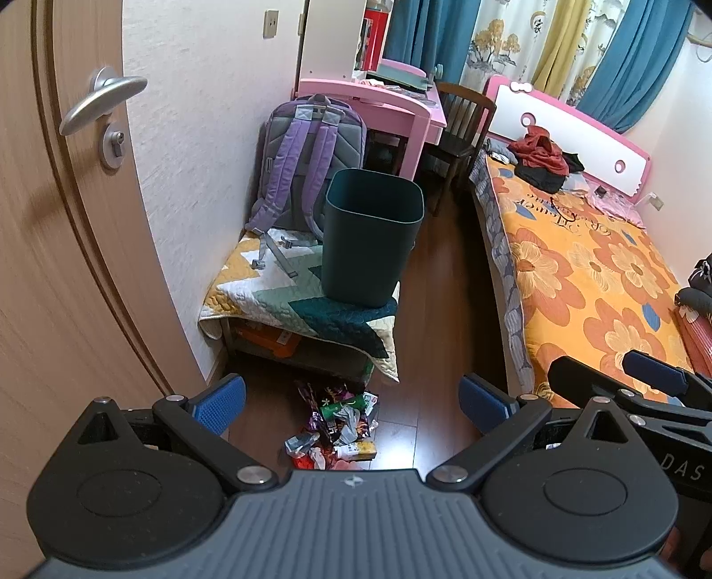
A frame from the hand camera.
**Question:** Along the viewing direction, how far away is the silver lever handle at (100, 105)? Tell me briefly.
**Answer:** Depth: 166 millimeters.

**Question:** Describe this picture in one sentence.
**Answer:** A two-fingered gripper is in a bedroom doorway, facing a bed with a flowered cover, a pink desk, a backpack and a dark bin on a quilt-covered surface, and a pile of wrappers on the floor.

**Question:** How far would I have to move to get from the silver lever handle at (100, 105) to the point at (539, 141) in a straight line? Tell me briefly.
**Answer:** ~2164 millimeters

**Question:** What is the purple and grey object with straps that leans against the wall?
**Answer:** A backpack

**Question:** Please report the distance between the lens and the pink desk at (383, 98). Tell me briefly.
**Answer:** The pink desk at (383, 98) sits about 1004 millimeters away.

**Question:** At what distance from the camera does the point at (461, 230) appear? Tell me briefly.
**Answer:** That's 1867 millimeters.

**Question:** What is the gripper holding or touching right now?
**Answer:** Nothing; its jaws are open and empty

